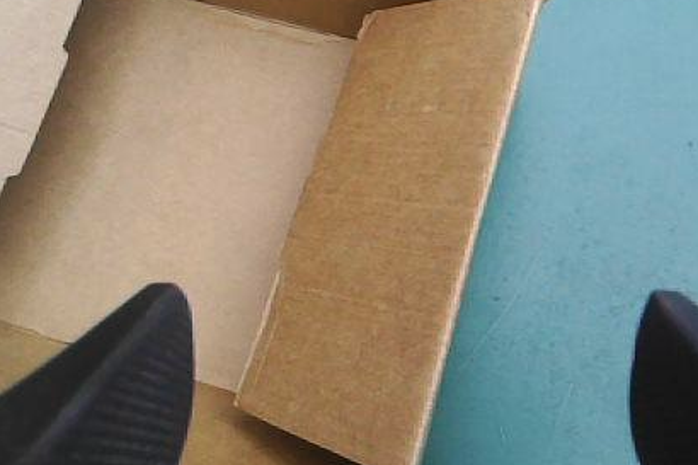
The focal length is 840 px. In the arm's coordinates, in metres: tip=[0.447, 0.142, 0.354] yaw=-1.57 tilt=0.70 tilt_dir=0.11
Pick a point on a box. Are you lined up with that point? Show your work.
Box: at (274, 123)
Going straight down, the gripper lands at: (452, 397)
Offset right in the image ≈ -0.087 m
Offset up in the image ≈ 0.127 m
Image right, in the arm's axes = (cos(yaw), sin(yaw)) = (cos(-1.57), sin(-1.57)) = (0.001, -1.000)
Image up, in the arm's axes = (-sin(yaw), cos(yaw)) = (1.000, 0.001)
Move = offset right × image right + offset up × image up = -0.087 × (0.001, -1.000) + 0.127 × (1.000, 0.001) = (0.127, 0.087) m
Target = tip + move = (0.447, 0.142) + (0.127, 0.087) = (0.574, 0.229) m
Distance to move = √(0.127² + 0.087²) = 0.154 m
Lined up (within 0.02 m)? 0.154 ≥ 0.02, so no
